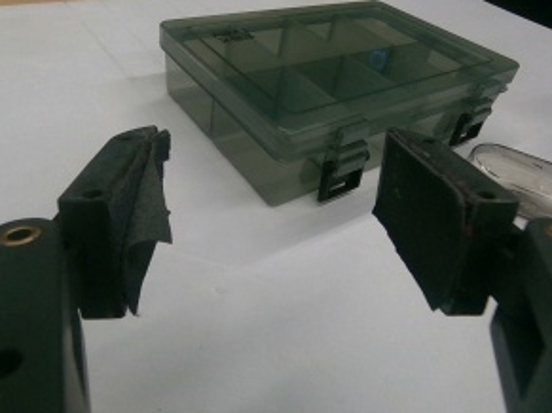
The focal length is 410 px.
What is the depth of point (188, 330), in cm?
15.5
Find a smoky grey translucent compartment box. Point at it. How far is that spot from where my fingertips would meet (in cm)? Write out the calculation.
Where the fingertips would meet: at (269, 168), depth ≈ 10.8 cm
Smoky grey translucent compartment box: at (296, 80), depth ≈ 22.9 cm
Forward = object depth - fingertip depth = 22.9 - 10.8 = 12.1 cm
Right of the fingertips ≈ 2.1 cm
Down from the fingertips ≈ -5.4 cm
Total distance = sqrt(forward^2 + right^2 + down^2) = sqrt(12.1^2 + 2.1^2 + (-5.4)^2) = 13.4 cm
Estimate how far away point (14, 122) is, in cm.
23.5
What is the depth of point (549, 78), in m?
0.398
